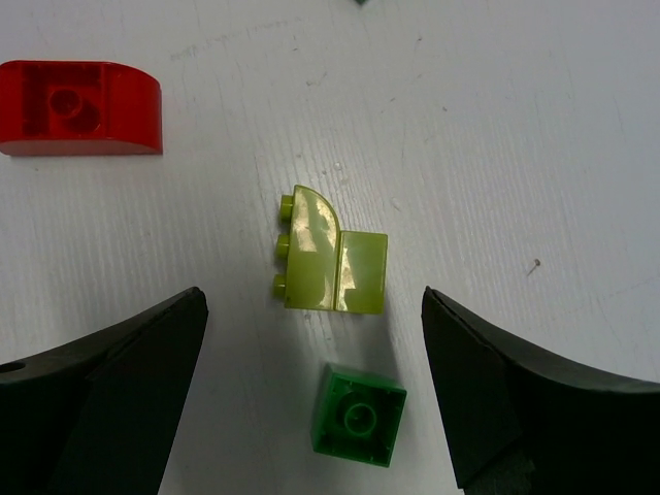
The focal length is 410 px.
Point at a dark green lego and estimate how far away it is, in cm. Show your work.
Position in the image: (361, 404)
Endpoints: (347, 459), (367, 374)
Size in pixels = sqrt((367 - 347)^2 + (459 - 374)^2) = 87 px
Actual size: about 3.4 cm
Distance = focal length * actual size / size in pixels = 410 * 3.4 / 87 = 16.0 cm
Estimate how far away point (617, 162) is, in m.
0.207
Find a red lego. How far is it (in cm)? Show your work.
Position in the image: (63, 108)
Endpoints: (81, 62), (81, 154)
Size in pixels = 154 - 62 = 92 px
Actual size: about 3.6 cm
Distance = focal length * actual size / size in pixels = 410 * 3.6 / 92 = 16.0 cm
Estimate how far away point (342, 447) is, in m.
0.161
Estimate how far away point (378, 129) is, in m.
0.192
